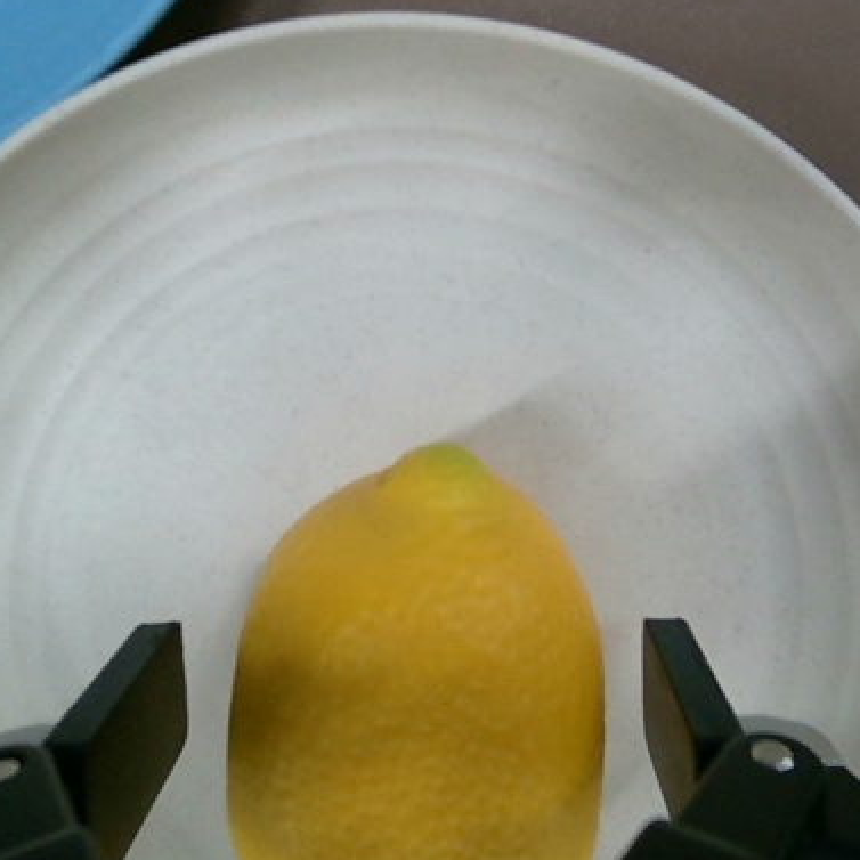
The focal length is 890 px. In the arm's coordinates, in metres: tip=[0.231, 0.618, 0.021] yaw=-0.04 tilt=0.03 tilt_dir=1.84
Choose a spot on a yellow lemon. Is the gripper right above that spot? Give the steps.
Yellow lemon: at (416, 690)
Going straight down, the gripper lands at: (413, 644)
Error right in the picture ~ 0.003 m
Error up in the picture ~ 0.012 m, after correcting for the viewing angle (in raw pixels, the point is below the landing spot)
Picture right, in the arm's axes = (cos(yaw), sin(yaw)) = (cos(-0.04), sin(-0.04)) = (0.999, -0.040)
Picture up, in the arm's axes = (-sin(yaw), cos(yaw)) = (0.040, 0.999)
Move = error right * picture right + error up * picture up = 0.003 * (0.999, -0.040) + 0.012 * (0.040, 0.999) = (0.003, 0.012) m
New position = tip + move = (0.231, 0.618) + (0.003, 0.012) = (0.234, 0.630) m
Distance to move = sqrt(0.003**2 + 0.012**2) = 0.012 m
Lined up (within 0.02 m)? 0.012 < 0.02, so yes
